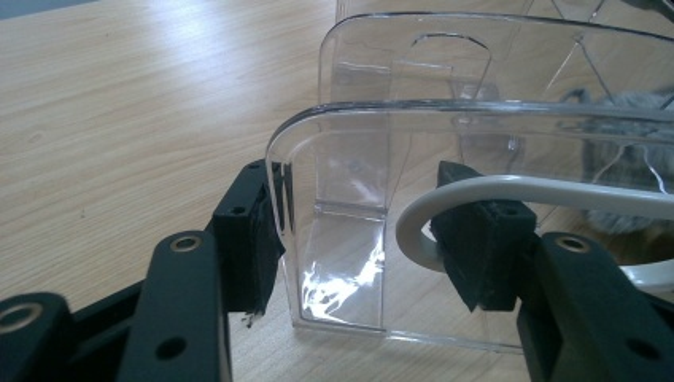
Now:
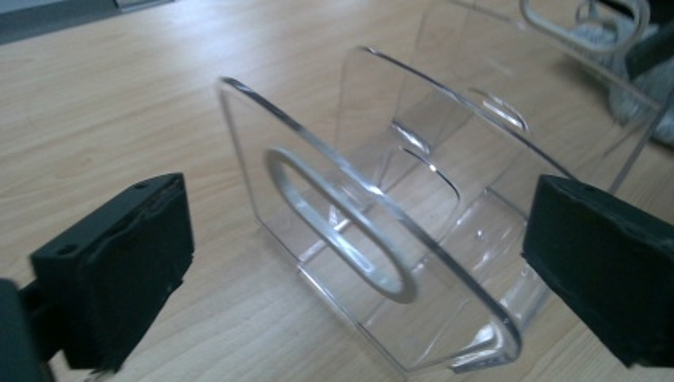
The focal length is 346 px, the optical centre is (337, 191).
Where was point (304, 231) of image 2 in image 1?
moved
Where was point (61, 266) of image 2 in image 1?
on the gripper
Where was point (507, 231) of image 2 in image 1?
hidden
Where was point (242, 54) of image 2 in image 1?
[220, 36]
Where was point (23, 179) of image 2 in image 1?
out of view
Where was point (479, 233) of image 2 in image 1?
moved
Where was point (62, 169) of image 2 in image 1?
[6, 145]
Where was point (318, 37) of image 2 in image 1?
[302, 20]
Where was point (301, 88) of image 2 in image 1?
[281, 66]
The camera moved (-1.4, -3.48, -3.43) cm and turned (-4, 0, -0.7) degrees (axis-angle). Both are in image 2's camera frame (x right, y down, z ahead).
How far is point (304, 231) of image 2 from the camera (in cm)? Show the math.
Same point in image 1: it moved, so can't triangulate
Estimated depth ≈ 25.8 cm
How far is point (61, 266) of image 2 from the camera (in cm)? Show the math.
Same point in image 1: it moves with the camera, so can't triangulate
Estimated depth ≈ 5.5 cm
